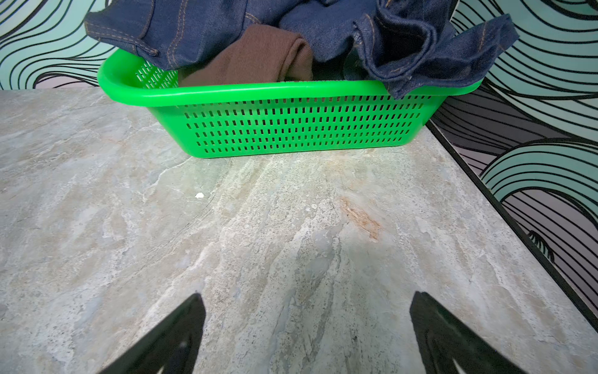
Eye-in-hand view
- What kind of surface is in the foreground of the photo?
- It is a pale grey, stone-look surface with marbled streaks and a few marks.
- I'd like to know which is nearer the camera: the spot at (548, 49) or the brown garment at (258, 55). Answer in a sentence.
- Between the spot at (548, 49) and the brown garment at (258, 55), the lens is nearest to the brown garment at (258, 55).
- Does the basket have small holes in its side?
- Yes, its side has rows of small slots.
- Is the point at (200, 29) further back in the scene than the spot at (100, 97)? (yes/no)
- no
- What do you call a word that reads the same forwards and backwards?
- It is called a palindrome.
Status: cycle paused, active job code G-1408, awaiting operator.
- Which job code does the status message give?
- The active job code is G-1408.
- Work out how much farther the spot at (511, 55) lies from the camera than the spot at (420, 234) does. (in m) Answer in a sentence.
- The depth gap between the spot at (420, 234) and the farther spot at (511, 55) is 0.064 m.
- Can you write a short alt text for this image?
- A green plastic basket of folded clothes sits on a marbled surface, with two dark gripper fingers in the foreground.
